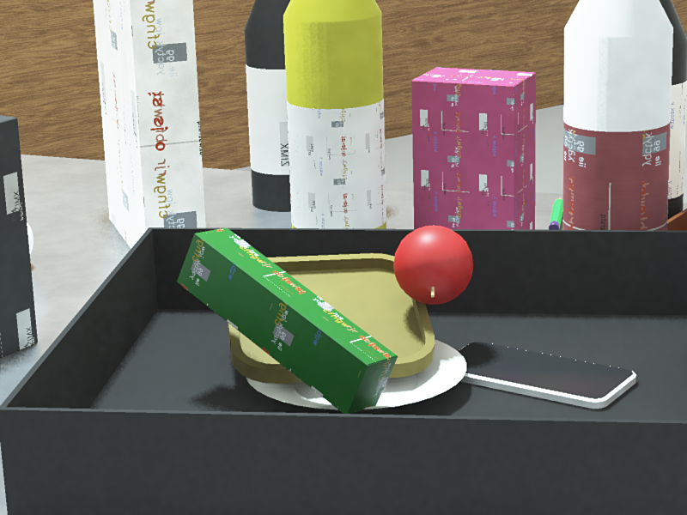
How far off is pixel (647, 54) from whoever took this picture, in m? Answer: About 1.31 meters
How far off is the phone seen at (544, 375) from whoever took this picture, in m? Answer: About 1.21 meters
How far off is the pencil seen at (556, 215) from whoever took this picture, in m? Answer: About 1.62 meters
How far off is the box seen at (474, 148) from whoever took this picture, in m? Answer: About 1.50 meters
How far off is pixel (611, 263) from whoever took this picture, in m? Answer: About 1.34 meters
